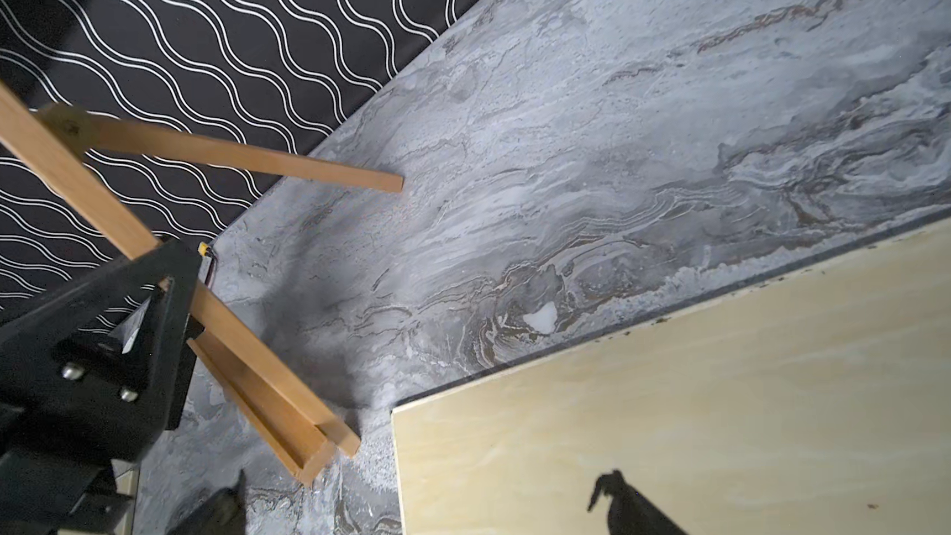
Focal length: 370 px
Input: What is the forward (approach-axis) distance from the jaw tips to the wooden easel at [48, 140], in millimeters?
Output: Looking down the gripper's axis, the fingertips are behind the wooden easel at [48, 140] by 109 millimeters.
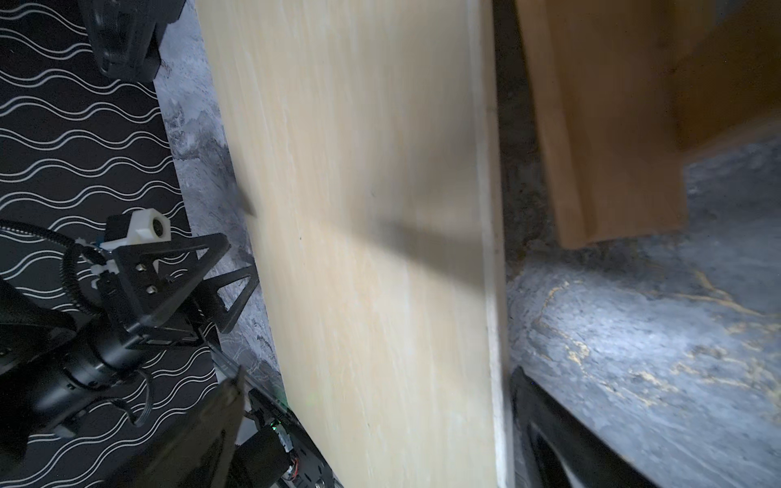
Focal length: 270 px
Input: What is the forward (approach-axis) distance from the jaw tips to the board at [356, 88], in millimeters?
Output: Looking down the gripper's axis, the fingertips are behind the board at [356, 88] by 72 millimeters.
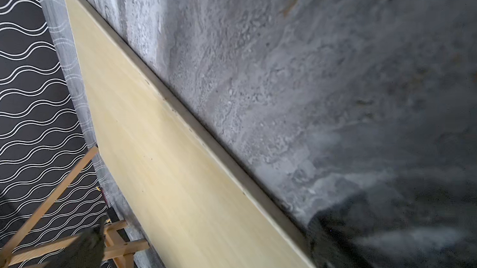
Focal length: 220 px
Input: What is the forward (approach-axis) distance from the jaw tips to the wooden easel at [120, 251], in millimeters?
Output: Looking down the gripper's axis, the fingertips are behind the wooden easel at [120, 251] by 170 millimeters.
